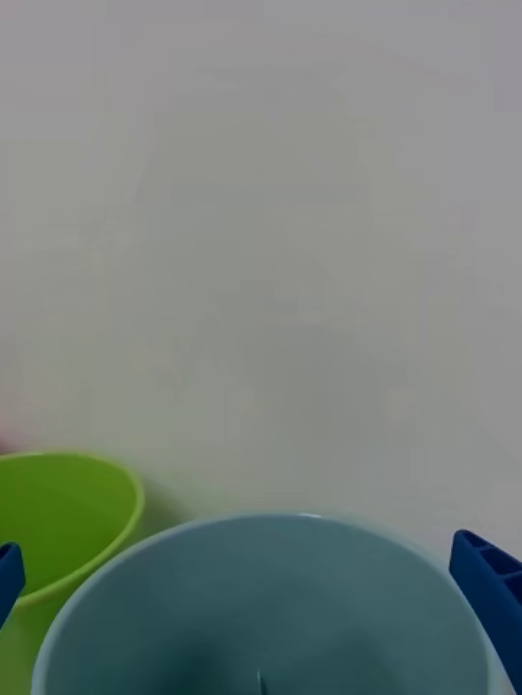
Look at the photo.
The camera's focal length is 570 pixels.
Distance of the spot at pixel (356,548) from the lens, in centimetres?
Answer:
26.5 centimetres
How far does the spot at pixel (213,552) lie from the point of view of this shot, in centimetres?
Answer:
27.8 centimetres
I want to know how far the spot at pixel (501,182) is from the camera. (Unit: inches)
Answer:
8.7 inches
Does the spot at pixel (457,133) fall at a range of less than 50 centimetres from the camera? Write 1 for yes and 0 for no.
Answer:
1
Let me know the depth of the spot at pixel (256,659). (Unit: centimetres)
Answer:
28.8 centimetres
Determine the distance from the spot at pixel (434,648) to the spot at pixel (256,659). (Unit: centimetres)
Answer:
10.2 centimetres
